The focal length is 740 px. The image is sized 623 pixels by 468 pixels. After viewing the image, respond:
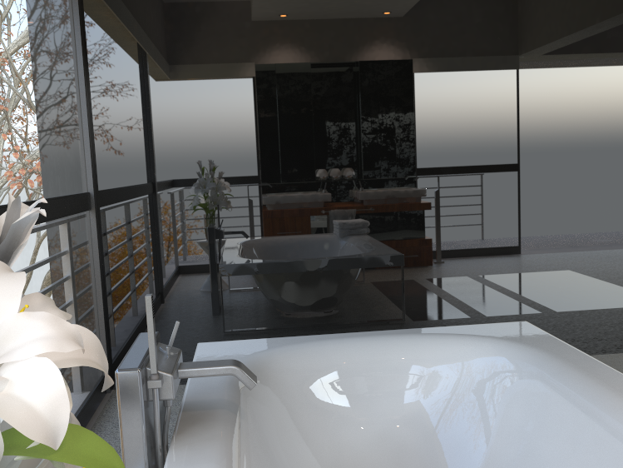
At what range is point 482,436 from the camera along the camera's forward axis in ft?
8.31

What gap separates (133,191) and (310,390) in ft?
5.85

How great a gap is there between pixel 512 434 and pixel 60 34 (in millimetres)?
5390

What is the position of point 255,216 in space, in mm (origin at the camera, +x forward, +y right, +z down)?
(4015, -302, -92)

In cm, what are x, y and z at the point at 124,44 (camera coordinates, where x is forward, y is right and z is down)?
(388, -97, -98)

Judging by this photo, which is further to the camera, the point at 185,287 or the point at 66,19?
the point at 66,19

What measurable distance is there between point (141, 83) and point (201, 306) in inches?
48.3

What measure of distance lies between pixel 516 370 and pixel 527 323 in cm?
46

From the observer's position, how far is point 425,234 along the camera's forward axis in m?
4.11

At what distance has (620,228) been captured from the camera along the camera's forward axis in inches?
166

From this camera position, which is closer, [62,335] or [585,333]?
[62,335]

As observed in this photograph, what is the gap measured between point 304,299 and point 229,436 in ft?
7.32

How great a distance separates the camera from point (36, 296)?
0.77m

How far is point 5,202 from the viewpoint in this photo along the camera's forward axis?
3419mm

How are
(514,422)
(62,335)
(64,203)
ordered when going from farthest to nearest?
1. (64,203)
2. (514,422)
3. (62,335)

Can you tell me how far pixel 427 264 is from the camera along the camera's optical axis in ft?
13.5

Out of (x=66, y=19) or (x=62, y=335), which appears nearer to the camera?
(x=62, y=335)

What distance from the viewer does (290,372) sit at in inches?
104

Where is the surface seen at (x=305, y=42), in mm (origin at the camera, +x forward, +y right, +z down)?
(3957, -31, -1019)

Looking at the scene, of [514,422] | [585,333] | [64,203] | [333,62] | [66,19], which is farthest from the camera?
[66,19]

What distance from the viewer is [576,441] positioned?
2.05 meters

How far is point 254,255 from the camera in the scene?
159 inches

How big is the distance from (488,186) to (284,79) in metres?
1.27
